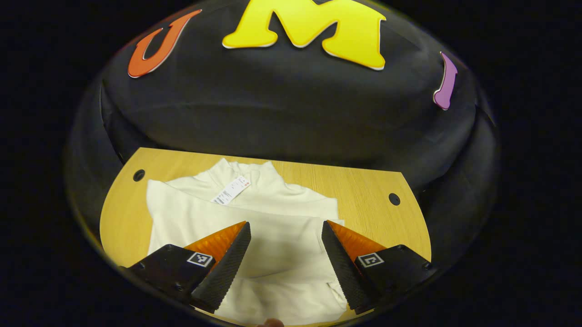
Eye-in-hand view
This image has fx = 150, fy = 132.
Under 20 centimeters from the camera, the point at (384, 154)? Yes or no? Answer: No.
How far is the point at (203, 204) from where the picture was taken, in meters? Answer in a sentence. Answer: The point at (203, 204) is at a depth of 0.274 meters.
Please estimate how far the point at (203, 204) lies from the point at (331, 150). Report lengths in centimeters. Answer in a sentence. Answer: Measured point to point, the point at (203, 204) and the point at (331, 150) are 34.2 centimeters apart.
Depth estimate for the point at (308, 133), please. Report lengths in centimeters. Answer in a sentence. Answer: The estimated depth of the point at (308, 133) from the camera is 31.9 centimeters.
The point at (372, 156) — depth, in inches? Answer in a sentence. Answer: Looking through the camera, the point at (372, 156) is about 14.6 inches away.
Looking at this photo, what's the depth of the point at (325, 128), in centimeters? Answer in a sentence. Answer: The point at (325, 128) has a depth from the camera of 30.5 centimeters.
